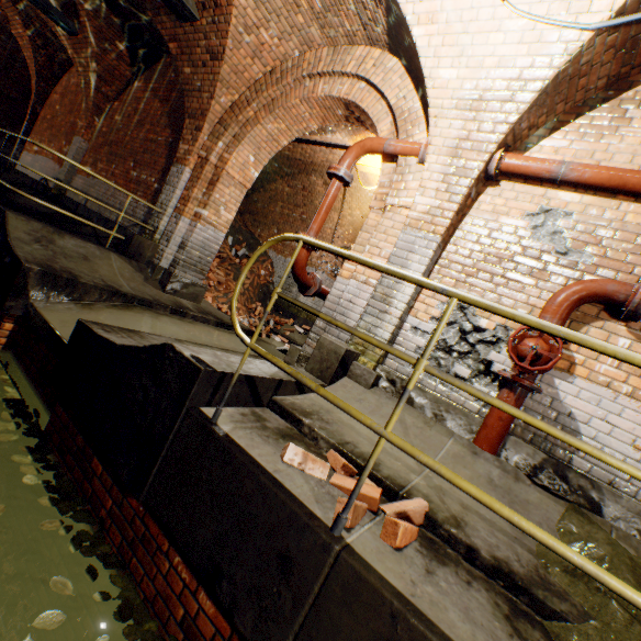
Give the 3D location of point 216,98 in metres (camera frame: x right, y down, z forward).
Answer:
(-1.84, -3.93, 6.17)

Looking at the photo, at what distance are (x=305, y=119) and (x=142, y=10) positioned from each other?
4340 millimetres

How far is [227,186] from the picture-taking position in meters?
6.55

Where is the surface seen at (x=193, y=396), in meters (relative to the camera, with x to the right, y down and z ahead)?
(-0.83, 0.50, 2.27)

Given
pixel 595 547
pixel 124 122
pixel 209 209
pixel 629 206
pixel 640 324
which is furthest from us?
pixel 124 122

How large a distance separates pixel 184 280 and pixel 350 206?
5632 millimetres

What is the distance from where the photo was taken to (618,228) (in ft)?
10.9

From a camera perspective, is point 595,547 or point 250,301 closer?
point 595,547

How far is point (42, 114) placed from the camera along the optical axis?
38.0ft

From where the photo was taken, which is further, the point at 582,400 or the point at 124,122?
the point at 124,122

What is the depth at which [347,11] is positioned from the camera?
483 cm

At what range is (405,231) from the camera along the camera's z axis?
162 inches

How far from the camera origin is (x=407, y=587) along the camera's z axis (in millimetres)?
1589

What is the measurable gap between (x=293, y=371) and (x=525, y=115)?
3543mm

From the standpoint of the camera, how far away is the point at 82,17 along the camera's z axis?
7.72 m

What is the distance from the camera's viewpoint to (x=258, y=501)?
1869mm

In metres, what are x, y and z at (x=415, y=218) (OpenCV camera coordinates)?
(1.08, -1.16, 4.07)

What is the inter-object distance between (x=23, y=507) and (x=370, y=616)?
3.31m

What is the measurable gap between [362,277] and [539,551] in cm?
302

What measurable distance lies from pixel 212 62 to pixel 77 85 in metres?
7.84

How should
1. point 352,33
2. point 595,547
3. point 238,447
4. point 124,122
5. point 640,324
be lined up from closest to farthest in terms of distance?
point 238,447 → point 595,547 → point 640,324 → point 352,33 → point 124,122

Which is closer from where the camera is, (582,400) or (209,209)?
(582,400)

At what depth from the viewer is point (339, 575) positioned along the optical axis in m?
1.59
